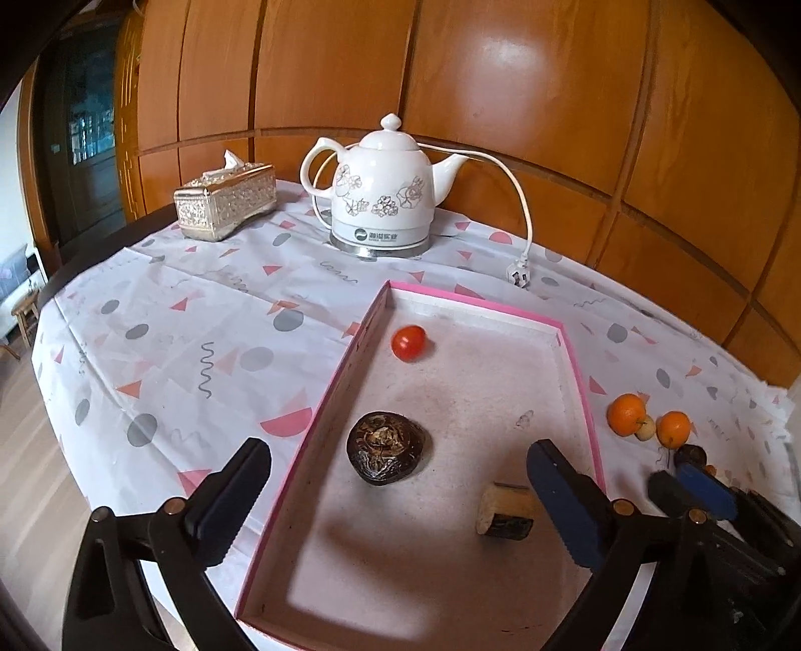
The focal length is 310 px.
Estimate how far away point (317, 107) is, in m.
0.458
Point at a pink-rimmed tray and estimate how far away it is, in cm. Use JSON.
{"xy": [354, 566], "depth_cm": 13.6}
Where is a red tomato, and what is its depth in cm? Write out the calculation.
Position in the image: (410, 340)
Opposite edges: (395, 355), (422, 329)
Size in the image = √((422 - 395)² + (355 - 329)²) = 37 px
Physical size ≈ 3.1 cm
Distance from the camera = focal length · physical size / size in the image = 310 · 3.1 / 37 = 26.0 cm
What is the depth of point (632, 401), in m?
0.215
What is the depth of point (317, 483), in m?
0.170
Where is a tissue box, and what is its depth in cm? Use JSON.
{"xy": [213, 204], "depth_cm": 38.1}
